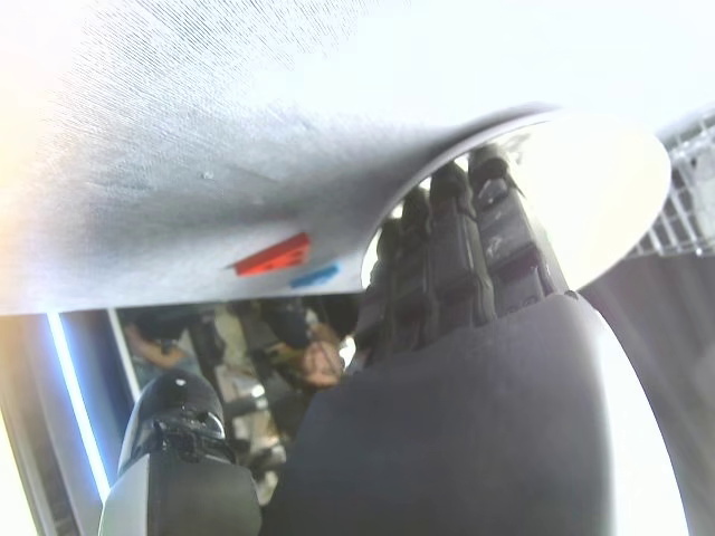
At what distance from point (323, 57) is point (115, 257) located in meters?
0.127

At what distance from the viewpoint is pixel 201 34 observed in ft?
0.229

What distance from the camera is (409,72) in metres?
0.107

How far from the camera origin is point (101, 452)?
40.8 centimetres

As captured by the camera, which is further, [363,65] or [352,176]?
[352,176]

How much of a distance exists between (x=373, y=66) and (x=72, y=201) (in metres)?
0.095

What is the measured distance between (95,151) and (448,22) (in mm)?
94

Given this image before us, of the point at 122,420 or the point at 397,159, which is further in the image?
the point at 122,420

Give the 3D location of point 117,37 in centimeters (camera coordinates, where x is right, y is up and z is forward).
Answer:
(-4.7, 4.4, 6.3)

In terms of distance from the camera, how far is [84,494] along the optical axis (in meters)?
0.378

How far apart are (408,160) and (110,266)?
5.59 inches

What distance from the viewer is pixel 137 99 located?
7.9 centimetres

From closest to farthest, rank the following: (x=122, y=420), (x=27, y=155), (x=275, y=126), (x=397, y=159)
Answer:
(x=27, y=155), (x=275, y=126), (x=397, y=159), (x=122, y=420)

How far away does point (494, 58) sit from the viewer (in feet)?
0.383

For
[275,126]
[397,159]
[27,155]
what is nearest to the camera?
[27,155]

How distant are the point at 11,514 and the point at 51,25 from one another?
45.9 centimetres

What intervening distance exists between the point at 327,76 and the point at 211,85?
0.029 m

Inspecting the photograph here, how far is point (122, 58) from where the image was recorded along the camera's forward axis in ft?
0.222

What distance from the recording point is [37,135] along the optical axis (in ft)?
0.253

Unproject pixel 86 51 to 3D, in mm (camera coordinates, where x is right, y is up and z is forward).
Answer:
(-53, 42, 64)

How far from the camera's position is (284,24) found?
0.075 metres

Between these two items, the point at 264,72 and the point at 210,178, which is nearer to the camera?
the point at 264,72

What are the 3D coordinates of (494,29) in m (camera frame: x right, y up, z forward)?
(0.031, 0.072, 0.102)
